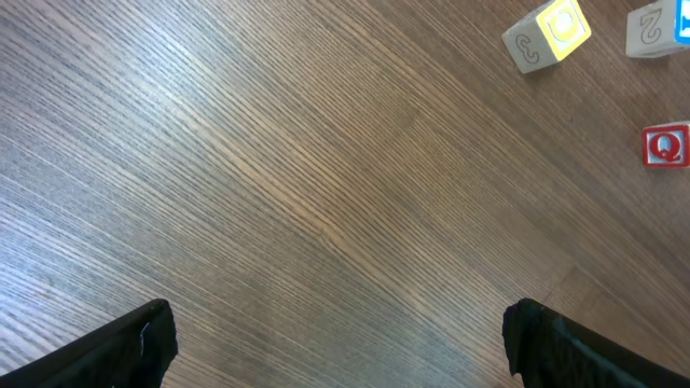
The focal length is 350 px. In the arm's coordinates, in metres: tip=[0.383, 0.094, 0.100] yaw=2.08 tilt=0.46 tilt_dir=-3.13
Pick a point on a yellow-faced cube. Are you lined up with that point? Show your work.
Yellow-faced cube: at (550, 32)
Where the gripper would land: (300, 240)
Offset right in the picture ≈ 0.139 m
Offset up in the picture ≈ 0.123 m
Picture right, in the arm's axes = (cos(yaw), sin(yaw)) = (cos(2.08), sin(2.08)) = (-0.487, 0.873)
Picture up, in the arm's axes = (-sin(yaw), cos(yaw)) = (-0.873, -0.487)
Move = offset right · picture right + offset up · picture up = 0.139 · (-0.487, 0.873) + 0.123 · (-0.873, -0.487) = (-0.175, 0.061) m
Target = tip + move = (0.383, 0.094) + (-0.175, 0.061) = (0.208, 0.155) m
Length of the move = √((-0.175)² + 0.061²) = 0.185 m
Lined up (within 0.02 m)? 0.185 ≥ 0.02, so no
